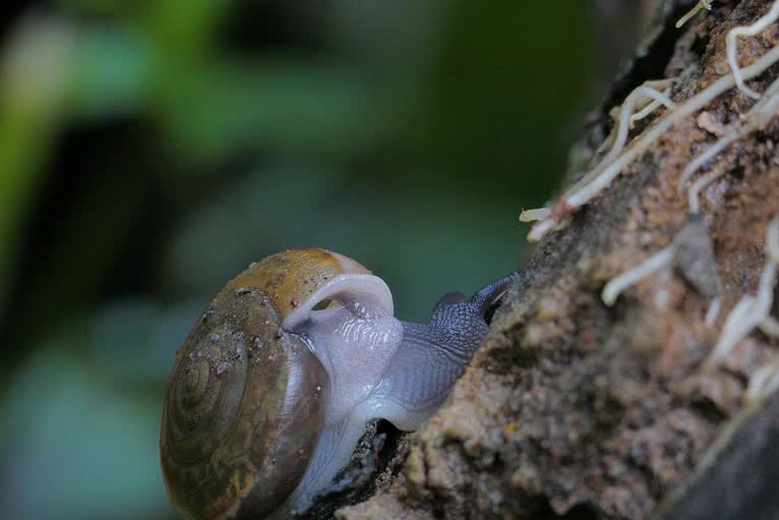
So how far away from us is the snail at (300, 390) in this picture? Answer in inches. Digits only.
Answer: 4.4
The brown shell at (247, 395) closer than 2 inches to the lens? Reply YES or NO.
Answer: NO.
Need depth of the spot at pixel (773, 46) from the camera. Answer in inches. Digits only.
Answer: 3.8
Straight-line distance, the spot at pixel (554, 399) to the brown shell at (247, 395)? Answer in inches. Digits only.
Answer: 1.1
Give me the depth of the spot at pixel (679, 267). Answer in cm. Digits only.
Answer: 8.8
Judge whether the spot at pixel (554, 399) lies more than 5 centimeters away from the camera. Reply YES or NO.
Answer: YES.
